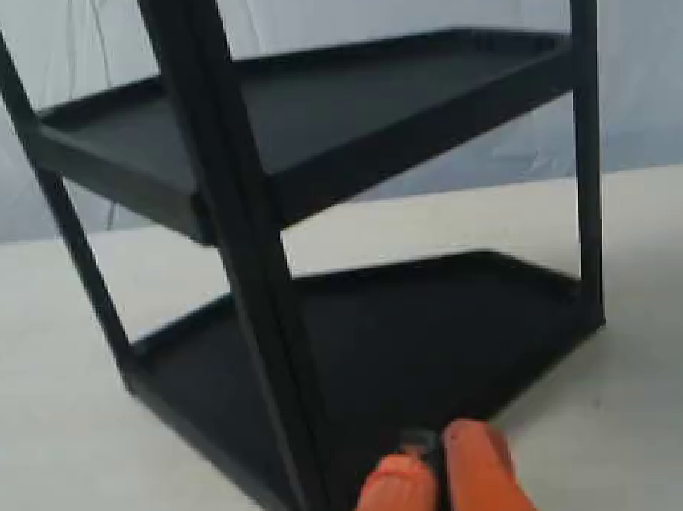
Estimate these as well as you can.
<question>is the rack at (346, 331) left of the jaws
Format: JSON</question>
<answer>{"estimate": true}</answer>
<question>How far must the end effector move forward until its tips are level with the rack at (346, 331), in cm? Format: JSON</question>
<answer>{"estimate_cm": 35.1}</answer>
